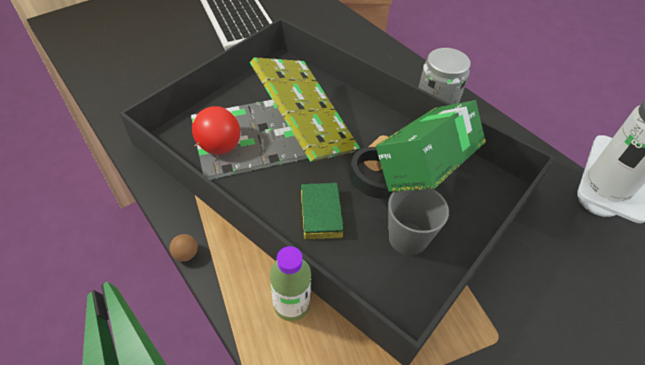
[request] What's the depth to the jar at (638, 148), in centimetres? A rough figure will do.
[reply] Approximately 61 centimeters
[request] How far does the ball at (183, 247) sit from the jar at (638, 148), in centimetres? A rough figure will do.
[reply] Approximately 63 centimeters
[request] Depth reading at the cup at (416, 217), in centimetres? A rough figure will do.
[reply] Approximately 71 centimeters
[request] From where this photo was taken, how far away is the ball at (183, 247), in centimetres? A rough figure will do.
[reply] Approximately 65 centimeters
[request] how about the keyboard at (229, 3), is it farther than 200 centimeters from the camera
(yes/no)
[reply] No
